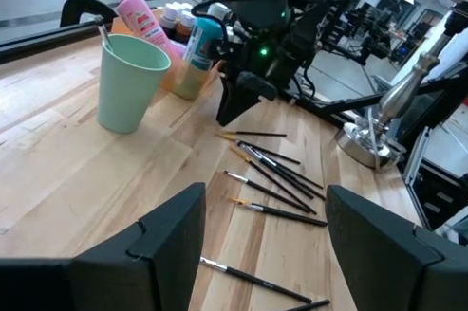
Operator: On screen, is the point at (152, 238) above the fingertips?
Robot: no
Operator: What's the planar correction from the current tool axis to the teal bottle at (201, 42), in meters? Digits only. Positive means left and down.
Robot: [+0.071, -0.050]
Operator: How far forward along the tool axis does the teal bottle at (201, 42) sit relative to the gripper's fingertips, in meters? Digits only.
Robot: 0.427
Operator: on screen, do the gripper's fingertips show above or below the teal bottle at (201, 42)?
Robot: below
